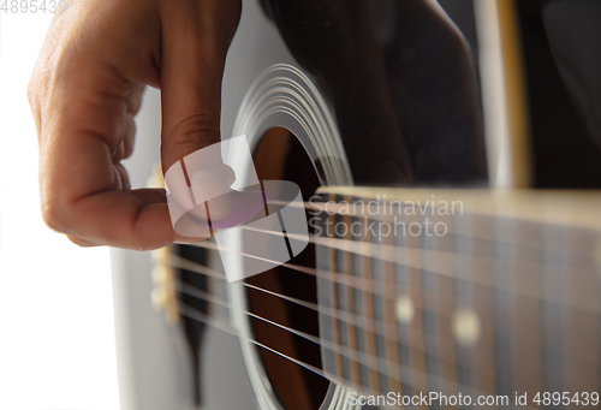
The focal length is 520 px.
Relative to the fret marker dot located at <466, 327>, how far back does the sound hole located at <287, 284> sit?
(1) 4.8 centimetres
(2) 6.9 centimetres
(2)
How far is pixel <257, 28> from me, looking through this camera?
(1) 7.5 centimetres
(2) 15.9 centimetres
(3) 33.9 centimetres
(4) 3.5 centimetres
(2)
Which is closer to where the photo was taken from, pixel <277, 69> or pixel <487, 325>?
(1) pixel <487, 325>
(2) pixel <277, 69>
(1)
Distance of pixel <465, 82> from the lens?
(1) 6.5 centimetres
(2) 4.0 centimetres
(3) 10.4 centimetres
(3)
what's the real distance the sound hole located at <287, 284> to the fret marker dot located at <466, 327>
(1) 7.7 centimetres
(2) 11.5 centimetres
(1)
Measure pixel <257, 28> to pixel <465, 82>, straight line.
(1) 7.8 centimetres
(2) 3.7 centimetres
(1)
